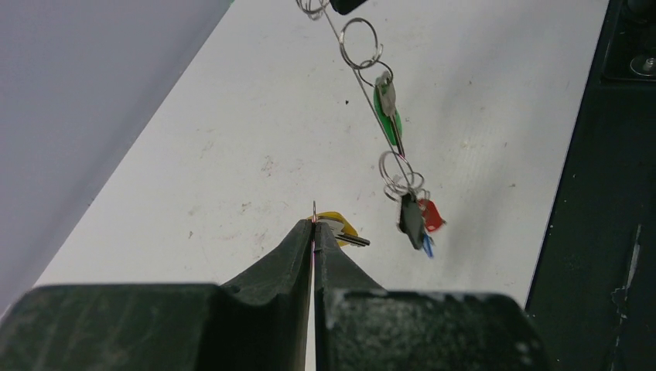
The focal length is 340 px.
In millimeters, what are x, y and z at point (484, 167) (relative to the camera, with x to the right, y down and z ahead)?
(172, -24, 362)

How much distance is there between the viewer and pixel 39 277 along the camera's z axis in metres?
0.586

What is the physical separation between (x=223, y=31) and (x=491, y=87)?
1.915ft

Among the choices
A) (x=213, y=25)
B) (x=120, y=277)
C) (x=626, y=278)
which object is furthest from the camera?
(x=213, y=25)

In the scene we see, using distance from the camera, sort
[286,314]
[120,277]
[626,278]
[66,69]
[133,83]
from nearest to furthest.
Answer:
1. [286,314]
2. [626,278]
3. [120,277]
4. [66,69]
5. [133,83]

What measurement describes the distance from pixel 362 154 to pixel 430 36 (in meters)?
0.209

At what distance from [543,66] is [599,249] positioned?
22.3 centimetres

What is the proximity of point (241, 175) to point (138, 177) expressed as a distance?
23.9 cm

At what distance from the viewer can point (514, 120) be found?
1.222 ft

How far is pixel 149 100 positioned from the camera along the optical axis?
0.711 m

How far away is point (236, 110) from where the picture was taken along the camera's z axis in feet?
1.905

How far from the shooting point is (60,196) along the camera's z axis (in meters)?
0.622

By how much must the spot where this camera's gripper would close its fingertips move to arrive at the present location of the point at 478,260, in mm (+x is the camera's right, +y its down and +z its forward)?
(153, 52, 173)

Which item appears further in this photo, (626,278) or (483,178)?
(483,178)

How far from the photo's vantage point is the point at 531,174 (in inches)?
13.35

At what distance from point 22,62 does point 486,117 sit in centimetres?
69.6

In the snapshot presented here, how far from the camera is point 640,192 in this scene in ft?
0.963

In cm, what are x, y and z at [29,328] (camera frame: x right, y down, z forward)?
(-2.8, 1.3, 3.1)

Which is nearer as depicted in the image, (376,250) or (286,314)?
(286,314)

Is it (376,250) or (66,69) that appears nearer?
(376,250)

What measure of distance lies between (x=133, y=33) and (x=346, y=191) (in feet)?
1.849

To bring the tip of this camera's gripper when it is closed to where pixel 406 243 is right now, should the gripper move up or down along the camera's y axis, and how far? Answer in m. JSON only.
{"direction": "down", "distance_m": 0.040}

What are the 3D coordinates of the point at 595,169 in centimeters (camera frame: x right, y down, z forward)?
(25.8, -1.9, 31.7)

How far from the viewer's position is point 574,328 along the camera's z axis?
27.0cm

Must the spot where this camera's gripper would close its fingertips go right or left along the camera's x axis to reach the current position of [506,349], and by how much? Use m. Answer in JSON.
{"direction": "right", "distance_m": 0.021}

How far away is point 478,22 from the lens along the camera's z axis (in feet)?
1.499

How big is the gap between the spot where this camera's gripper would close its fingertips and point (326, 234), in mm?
28
